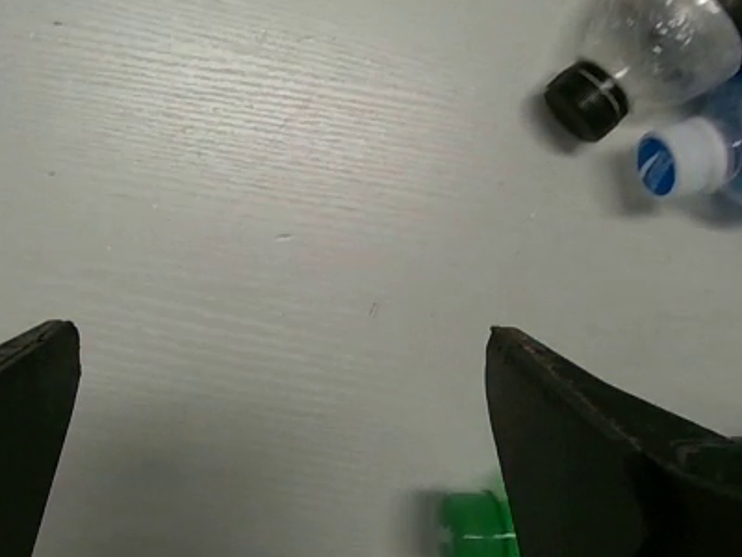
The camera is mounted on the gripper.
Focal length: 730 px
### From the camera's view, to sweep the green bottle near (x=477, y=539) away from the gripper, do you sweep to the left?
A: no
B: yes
A: no

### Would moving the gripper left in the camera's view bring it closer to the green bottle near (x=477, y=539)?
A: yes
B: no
B: no

